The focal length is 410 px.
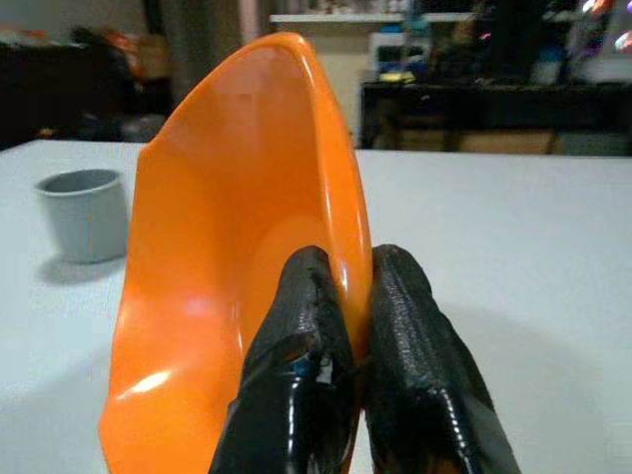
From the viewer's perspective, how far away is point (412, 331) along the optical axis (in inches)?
2.54

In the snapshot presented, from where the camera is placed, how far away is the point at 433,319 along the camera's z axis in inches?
2.63

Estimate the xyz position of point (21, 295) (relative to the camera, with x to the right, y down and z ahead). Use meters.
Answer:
(-0.278, 0.056, 0.378)

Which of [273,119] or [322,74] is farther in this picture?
[273,119]

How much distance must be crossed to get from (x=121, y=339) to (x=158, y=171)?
88 mm

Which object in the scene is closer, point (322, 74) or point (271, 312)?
point (271, 312)

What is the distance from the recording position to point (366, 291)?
0.077 m

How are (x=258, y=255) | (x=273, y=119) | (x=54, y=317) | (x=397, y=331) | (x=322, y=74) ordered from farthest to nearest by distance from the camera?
(x=54, y=317)
(x=258, y=255)
(x=273, y=119)
(x=322, y=74)
(x=397, y=331)

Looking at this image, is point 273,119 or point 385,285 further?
point 273,119

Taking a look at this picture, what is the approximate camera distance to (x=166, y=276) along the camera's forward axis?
21.4 cm

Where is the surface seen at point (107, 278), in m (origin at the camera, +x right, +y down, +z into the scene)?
(-0.209, 0.042, 0.401)

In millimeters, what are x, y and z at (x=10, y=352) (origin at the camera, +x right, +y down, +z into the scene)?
(-239, 91, 315)

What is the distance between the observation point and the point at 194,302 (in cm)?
21.5

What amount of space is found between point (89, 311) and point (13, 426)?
0.376 ft

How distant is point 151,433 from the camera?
0.604ft

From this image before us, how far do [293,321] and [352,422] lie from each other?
0.068 ft

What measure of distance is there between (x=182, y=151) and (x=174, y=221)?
0.038 m

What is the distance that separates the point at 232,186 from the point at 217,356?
8.6 cm

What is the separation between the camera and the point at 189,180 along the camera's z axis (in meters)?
0.200

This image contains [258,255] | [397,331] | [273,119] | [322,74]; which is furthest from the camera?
[258,255]

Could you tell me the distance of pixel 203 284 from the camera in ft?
0.704

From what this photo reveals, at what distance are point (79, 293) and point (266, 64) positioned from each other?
13.46 inches

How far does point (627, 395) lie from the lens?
0.878 ft
